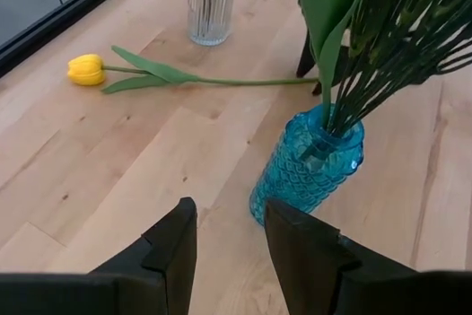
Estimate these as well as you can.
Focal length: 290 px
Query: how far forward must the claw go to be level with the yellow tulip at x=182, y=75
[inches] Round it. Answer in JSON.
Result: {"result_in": 11}
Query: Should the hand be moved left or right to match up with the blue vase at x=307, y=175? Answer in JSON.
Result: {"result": "right"}
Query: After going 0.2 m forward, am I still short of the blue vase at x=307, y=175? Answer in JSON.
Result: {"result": false}
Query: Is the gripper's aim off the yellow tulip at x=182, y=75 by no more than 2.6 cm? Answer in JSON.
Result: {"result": false}
